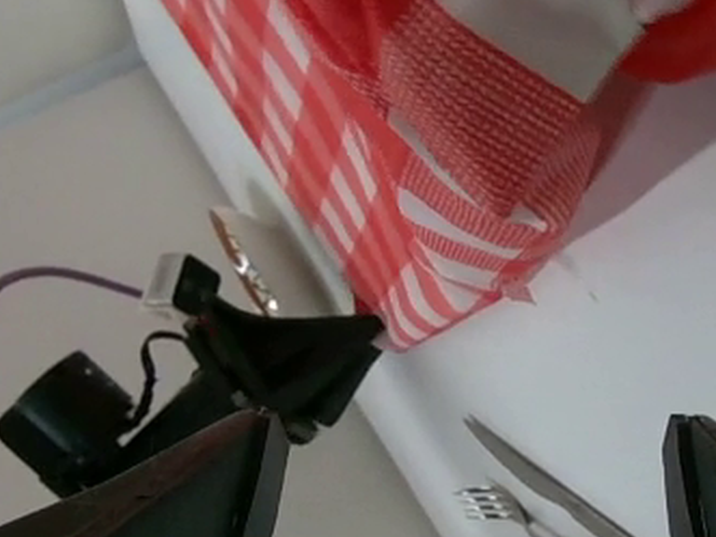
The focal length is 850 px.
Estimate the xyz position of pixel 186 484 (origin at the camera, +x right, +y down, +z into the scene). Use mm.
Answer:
(-22, 29, 116)

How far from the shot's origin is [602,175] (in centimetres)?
20.7

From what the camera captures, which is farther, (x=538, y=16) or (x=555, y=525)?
(x=555, y=525)

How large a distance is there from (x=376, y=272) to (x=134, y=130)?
0.621 meters

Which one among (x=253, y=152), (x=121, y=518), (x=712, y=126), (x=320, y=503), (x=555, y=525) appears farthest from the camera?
(x=320, y=503)

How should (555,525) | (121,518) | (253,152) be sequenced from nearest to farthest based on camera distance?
1. (121,518)
2. (555,525)
3. (253,152)

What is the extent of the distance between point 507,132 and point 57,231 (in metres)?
0.916

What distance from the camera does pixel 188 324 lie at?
1.879ft

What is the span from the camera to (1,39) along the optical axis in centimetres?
87.1

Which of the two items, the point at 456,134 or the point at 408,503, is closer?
the point at 456,134

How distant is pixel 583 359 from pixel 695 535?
0.516 feet

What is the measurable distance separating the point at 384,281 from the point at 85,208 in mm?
621

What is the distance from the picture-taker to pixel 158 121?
1.009m

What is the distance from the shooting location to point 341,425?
0.931 m

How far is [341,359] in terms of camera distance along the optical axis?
1.754 feet

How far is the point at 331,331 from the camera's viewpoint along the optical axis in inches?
21.52

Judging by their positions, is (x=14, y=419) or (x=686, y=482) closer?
(x=686, y=482)

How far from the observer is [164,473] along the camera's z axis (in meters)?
0.116

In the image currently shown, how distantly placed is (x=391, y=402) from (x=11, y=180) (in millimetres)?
508

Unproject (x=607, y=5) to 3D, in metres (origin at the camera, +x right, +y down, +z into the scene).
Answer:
(0.032, -0.034, 0.109)

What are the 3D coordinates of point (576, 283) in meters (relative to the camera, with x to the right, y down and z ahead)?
(0.067, 0.004, 0.253)

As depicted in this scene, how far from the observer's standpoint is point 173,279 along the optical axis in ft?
1.986

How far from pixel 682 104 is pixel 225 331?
0.433m
